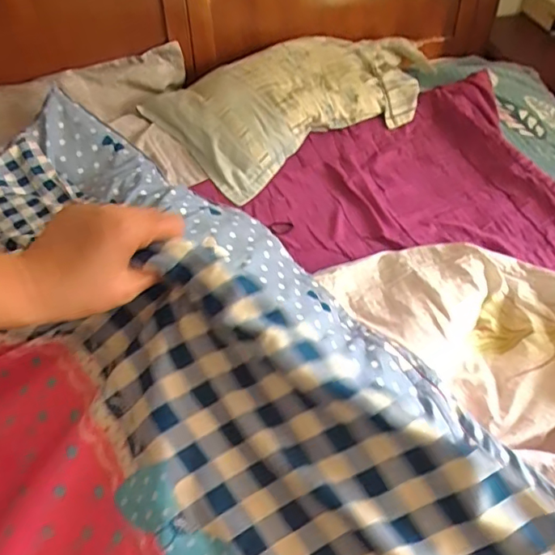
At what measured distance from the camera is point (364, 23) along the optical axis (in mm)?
1468

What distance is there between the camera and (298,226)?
1075 millimetres

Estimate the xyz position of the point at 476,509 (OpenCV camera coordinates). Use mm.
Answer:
(144, 167, 384)

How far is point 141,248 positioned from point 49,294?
83 millimetres

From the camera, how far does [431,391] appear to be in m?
0.74

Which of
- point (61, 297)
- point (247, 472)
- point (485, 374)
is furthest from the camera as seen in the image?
point (485, 374)

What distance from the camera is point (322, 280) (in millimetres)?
927

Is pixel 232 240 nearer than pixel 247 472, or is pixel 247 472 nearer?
pixel 247 472

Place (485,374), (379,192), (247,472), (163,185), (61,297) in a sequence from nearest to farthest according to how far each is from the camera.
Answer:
(61,297) < (247,472) < (485,374) < (163,185) < (379,192)

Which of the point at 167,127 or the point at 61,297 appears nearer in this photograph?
the point at 61,297

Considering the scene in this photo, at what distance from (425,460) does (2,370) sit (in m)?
0.42

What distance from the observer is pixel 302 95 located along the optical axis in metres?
1.20

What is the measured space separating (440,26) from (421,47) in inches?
3.71

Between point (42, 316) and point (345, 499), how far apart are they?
10.68 inches

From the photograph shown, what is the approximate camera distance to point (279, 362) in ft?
1.40

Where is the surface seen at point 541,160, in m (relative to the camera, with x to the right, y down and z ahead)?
(0.619, -0.274, 1.250)

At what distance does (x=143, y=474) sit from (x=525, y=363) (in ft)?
2.07

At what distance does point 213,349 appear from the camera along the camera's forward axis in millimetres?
477

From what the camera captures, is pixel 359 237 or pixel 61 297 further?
pixel 359 237

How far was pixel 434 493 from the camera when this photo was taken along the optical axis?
1.307 ft

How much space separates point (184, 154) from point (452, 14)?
0.90 m

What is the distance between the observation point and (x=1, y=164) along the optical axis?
0.99 metres

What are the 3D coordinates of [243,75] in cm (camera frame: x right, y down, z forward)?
(-7.7, -45.4, 119.9)
